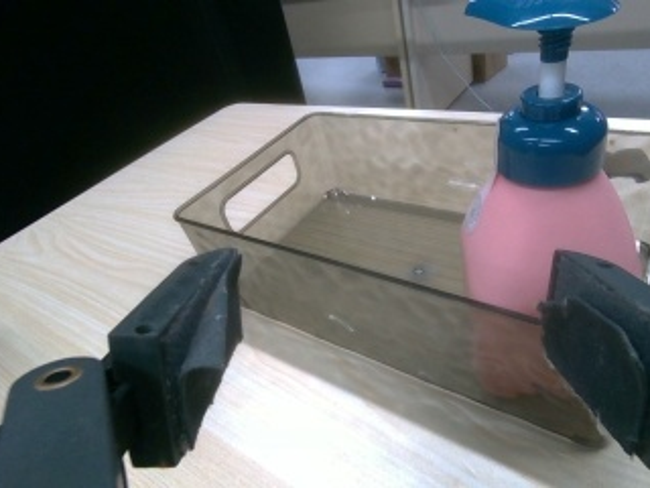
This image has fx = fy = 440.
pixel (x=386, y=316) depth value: 21 cm.
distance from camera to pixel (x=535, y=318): 16 cm.
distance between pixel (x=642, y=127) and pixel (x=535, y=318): 32 cm.
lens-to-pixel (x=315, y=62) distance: 282 cm.
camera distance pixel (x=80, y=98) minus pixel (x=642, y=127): 70 cm.
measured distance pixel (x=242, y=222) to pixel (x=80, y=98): 89 cm.
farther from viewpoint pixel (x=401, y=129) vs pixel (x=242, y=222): Pixel (x=242, y=222).
